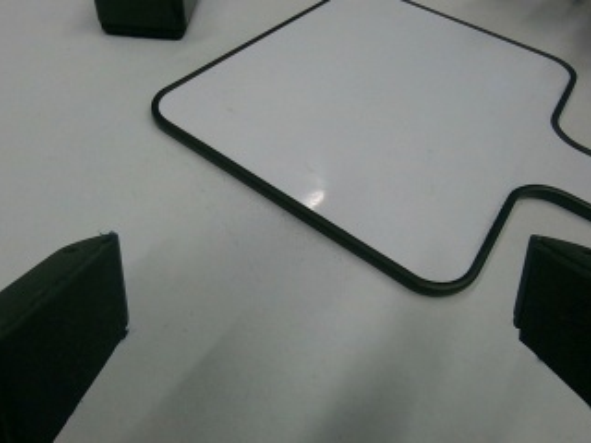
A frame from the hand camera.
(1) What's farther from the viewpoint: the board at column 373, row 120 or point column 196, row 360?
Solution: board at column 373, row 120
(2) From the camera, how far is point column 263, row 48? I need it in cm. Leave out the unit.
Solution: 23.0
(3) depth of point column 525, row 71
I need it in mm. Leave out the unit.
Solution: 244
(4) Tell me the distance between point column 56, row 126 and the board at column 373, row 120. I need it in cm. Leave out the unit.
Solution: 14.9
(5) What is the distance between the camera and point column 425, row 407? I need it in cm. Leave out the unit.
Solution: 12.1
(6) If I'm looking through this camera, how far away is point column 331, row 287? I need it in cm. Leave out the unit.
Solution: 14.2
